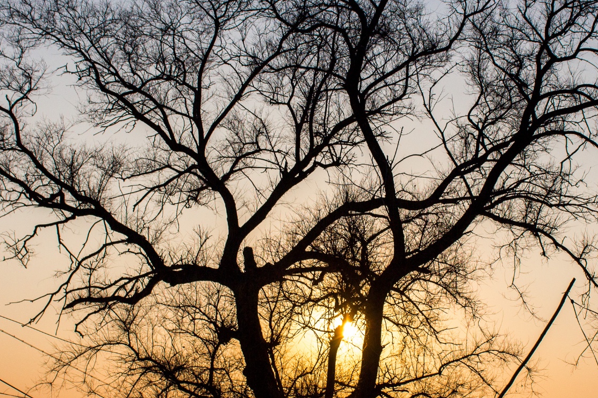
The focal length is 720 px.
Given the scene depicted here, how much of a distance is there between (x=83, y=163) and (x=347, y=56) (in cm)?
441

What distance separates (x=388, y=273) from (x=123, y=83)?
5.14 metres

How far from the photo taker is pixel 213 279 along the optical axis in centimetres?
1123

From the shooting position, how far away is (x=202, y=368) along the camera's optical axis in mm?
11588

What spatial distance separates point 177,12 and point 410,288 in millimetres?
5762

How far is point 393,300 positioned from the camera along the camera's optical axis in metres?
11.3

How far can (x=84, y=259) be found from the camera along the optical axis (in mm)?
11086

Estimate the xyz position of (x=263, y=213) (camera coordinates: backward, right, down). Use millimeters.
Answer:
(-11300, -536, 232)

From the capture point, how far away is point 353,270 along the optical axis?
1072 cm

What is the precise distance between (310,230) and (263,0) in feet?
11.9

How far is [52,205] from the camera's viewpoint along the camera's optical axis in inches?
439

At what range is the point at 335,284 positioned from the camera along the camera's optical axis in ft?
36.6

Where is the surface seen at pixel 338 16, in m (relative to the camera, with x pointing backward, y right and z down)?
(-11.20, 0.62, -2.82)

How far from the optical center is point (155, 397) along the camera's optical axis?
450 inches

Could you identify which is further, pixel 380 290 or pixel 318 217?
pixel 318 217

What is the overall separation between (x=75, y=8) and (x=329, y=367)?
22.6 ft

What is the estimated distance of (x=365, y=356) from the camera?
1024cm

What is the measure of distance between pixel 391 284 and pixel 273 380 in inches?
91.3

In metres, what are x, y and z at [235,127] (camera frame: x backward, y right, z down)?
(-12.03, -1.03, -1.18)
